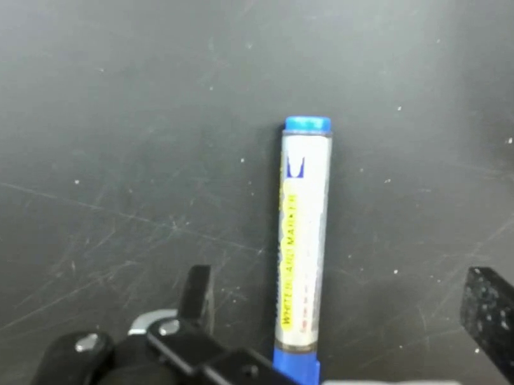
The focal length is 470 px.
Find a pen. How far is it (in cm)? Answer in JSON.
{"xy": [304, 241], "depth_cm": 17.8}
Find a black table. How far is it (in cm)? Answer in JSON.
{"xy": [35, 127], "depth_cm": 17.6}
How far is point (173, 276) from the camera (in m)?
0.193
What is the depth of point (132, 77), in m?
0.175
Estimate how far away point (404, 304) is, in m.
0.205
